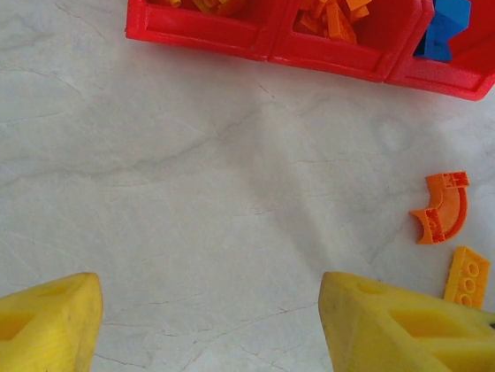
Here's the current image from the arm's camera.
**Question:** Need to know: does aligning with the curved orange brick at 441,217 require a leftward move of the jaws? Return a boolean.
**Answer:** False

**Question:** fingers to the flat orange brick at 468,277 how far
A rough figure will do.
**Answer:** About 34cm

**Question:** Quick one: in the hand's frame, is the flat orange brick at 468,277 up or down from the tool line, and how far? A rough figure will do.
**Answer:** 17cm down

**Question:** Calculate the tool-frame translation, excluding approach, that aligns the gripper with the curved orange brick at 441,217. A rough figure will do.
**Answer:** 22cm to the right; 12cm down

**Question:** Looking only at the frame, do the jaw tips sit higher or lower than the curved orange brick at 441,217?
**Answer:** Lower

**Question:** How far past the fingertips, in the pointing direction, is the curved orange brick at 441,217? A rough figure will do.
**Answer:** About 20cm

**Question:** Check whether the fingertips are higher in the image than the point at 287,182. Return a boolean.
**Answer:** False

